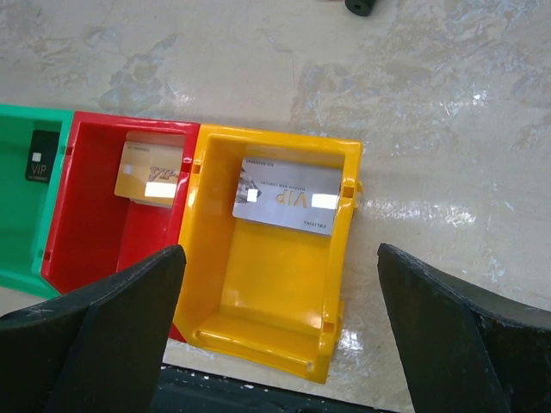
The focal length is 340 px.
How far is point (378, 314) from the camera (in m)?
0.283
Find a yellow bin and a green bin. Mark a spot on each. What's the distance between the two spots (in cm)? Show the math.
Yellow bin: at (259, 301), depth ≈ 30.8 cm
Green bin: at (27, 201), depth ≈ 36.3 cm
Difference in the image plane ≈ 27.1 cm
Depth difference = 36.3 - 30.8 = 5.5 cm
Distance = √(difference in the image plane² + depth difference²) = √(27.1² + 5.5²) = 27.7 cm
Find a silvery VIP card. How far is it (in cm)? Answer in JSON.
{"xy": [294, 195], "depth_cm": 27.8}
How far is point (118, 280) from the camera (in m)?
0.100
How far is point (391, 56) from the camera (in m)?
0.297
